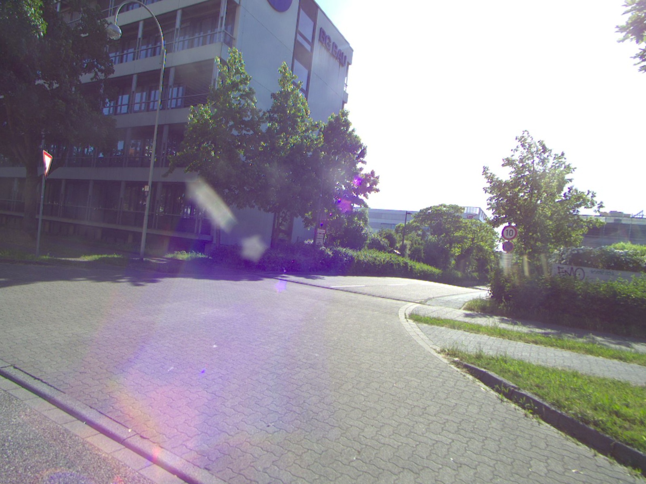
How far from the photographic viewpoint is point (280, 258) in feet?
54.4

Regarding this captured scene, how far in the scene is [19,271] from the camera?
9050 mm

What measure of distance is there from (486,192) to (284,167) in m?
9.72

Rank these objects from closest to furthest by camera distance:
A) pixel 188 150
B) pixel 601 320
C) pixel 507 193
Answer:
pixel 601 320, pixel 188 150, pixel 507 193

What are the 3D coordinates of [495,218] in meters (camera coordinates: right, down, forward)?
(7.82, -1.02, 18.71)

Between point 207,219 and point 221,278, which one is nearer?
point 221,278

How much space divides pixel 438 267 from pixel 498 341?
4224 cm

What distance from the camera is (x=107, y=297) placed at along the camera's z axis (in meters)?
7.58

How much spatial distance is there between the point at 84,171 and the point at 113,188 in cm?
229

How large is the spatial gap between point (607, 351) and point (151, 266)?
39.4 feet

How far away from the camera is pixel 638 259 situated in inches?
559

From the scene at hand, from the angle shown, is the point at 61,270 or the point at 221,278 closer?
the point at 61,270

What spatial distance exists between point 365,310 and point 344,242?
19112 mm

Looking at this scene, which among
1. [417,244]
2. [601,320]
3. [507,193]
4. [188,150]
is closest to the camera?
[601,320]

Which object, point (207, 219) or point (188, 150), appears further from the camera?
point (207, 219)

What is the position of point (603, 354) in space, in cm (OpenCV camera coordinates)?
(478, 187, 709)

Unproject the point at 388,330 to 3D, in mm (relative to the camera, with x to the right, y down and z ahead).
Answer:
(1176, 1548, 7284)

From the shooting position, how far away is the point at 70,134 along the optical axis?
1418 centimetres

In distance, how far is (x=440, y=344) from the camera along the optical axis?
21.9 ft

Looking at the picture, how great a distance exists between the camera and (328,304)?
9.71 metres

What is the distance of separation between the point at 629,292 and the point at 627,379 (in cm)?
634

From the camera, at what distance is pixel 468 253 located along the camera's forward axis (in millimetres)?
69050

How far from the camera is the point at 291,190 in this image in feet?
60.9
